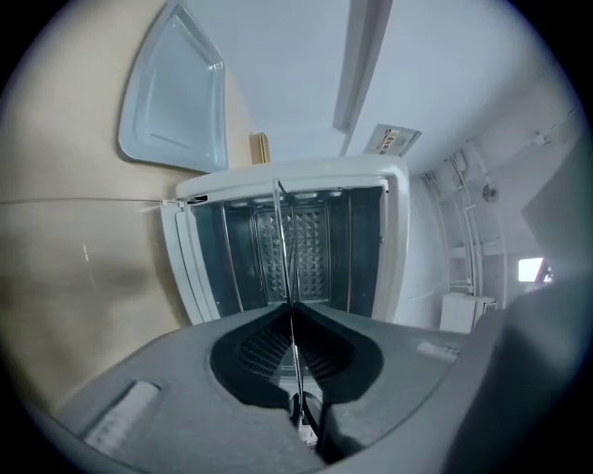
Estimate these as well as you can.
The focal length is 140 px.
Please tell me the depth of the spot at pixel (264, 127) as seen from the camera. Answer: It's 111.2 cm away.
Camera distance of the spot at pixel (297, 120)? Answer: That's 107.9 cm.
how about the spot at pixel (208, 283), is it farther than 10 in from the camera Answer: no
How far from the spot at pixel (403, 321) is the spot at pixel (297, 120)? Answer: I get 274.3 cm.
